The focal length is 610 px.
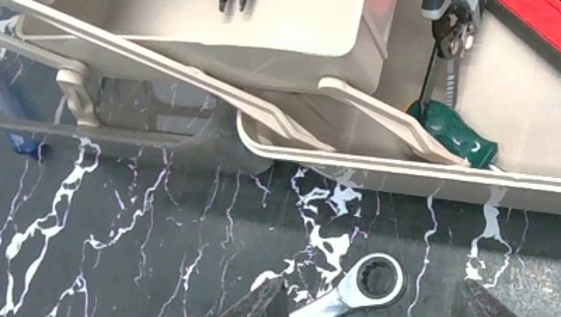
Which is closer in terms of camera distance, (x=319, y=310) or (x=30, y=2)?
(x=30, y=2)

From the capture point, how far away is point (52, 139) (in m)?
0.37

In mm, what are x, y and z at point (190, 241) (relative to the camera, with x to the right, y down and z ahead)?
(-61, 59, 434)

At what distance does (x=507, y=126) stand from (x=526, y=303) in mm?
108

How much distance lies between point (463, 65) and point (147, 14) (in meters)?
0.19

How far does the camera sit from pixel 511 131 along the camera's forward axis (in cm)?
35.8

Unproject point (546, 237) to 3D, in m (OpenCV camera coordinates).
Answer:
(0.154, 0.046, 0.333)

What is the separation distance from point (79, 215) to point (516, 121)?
0.33 meters

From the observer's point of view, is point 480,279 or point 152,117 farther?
point 152,117

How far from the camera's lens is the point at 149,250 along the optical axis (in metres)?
0.45

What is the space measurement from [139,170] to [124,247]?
0.06 m

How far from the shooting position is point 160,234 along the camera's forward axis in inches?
17.58

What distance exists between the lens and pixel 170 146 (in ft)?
1.06

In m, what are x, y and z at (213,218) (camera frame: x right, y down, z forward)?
(-0.045, 0.042, 0.432)

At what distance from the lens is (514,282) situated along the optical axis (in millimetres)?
333

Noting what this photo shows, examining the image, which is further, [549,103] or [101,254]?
[101,254]

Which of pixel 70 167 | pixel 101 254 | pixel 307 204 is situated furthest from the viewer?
pixel 70 167

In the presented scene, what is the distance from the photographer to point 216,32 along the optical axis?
31.3cm

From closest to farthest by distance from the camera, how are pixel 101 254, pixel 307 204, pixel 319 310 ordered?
1. pixel 319 310
2. pixel 307 204
3. pixel 101 254

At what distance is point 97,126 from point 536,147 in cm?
25.8

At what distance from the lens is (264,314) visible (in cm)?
11.6

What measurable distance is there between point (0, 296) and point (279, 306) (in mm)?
419

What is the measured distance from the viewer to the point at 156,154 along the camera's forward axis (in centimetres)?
45.9
